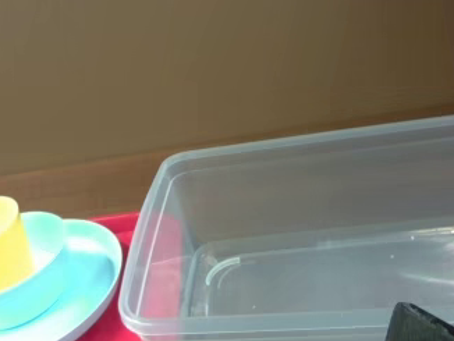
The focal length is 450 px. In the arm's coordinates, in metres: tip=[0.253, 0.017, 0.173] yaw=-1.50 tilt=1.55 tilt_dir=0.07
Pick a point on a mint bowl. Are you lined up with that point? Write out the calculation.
Mint bowl: at (48, 273)
Going straight down, the gripper lands: below the image
Offset right in the image ~ -0.128 m
Offset up in the image ~ 0.210 m
Image right, in the arm's axes = (cos(yaw), sin(yaw)) = (cos(-1.50), sin(-1.50)) = (0.071, -0.997)
Image up, in the arm's axes = (-sin(yaw), cos(yaw)) = (0.997, 0.071)
Move = offset right * image right + offset up * image up = -0.128 * (0.071, -0.997) + 0.210 * (0.997, 0.071) = (0.200, 0.143) m
Target = tip + move = (0.253, 0.017) + (0.200, 0.143) = (0.453, 0.160) m
Length of the move = sqrt(0.200**2 + 0.143**2) = 0.246 m
Lined up (within 0.02 m)? 0.246 >= 0.02, so no
